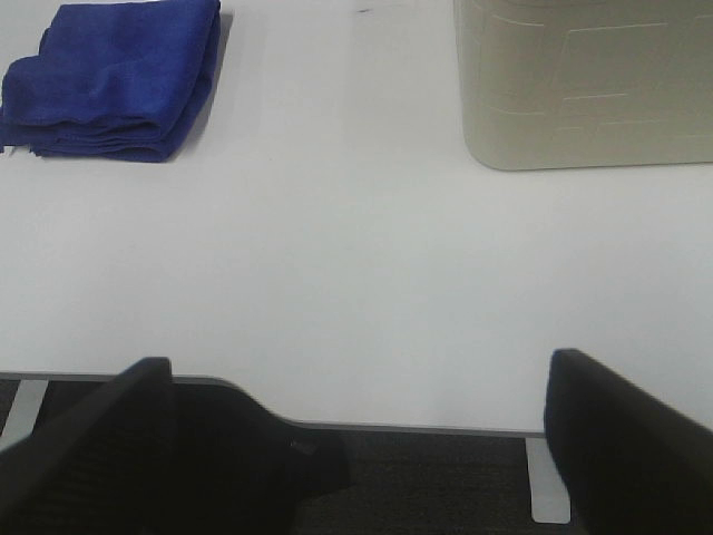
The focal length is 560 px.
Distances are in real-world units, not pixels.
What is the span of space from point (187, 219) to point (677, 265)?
31.4 cm

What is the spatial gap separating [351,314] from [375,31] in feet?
0.81

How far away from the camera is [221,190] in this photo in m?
0.40

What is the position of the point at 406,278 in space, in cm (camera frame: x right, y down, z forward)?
(3.1, 1.9, 34.9)

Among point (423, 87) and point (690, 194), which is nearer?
point (690, 194)

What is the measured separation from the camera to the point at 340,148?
404 mm

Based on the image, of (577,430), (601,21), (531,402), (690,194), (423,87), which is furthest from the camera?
(423,87)

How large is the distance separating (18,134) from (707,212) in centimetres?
47.8

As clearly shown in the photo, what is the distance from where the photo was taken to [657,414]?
0.295 feet

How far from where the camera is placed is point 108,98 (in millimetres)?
413

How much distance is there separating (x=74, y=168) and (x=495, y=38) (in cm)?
31.6

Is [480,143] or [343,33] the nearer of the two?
[480,143]

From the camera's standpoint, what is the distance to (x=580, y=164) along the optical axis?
0.36 metres

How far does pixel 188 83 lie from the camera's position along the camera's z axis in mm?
420

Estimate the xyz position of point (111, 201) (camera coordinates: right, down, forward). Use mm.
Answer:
(-175, -34, 402)

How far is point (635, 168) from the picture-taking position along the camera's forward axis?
36.8cm

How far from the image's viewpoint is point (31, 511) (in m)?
0.07
